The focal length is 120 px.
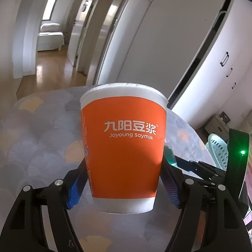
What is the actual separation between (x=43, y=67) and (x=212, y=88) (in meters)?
2.612

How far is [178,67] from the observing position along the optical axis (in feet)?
1.778

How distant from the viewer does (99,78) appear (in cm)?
93.4

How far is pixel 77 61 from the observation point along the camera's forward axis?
1825mm

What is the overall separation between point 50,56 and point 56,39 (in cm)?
66.2

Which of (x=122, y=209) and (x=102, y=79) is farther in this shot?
(x=102, y=79)

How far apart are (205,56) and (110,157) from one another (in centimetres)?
63.2

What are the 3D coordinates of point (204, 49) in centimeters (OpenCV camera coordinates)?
(38.3, -37.8, 39.5)

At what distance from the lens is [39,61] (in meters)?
1.798

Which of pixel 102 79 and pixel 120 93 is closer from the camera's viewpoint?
pixel 120 93

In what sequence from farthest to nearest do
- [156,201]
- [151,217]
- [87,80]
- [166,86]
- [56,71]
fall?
[56,71]
[87,80]
[166,86]
[156,201]
[151,217]

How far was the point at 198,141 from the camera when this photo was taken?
32.2 cm

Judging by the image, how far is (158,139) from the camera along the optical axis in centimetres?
9.0

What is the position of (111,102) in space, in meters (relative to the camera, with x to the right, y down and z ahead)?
(-0.010, -0.016, 0.081)

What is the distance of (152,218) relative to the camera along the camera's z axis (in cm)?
13.8

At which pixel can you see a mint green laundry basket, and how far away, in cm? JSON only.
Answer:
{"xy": [219, 149], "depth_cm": 48.1}

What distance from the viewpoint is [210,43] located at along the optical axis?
1.177ft

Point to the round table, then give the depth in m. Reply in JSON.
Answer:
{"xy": [28, 135], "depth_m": 0.147}

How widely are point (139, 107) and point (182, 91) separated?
59.5 centimetres
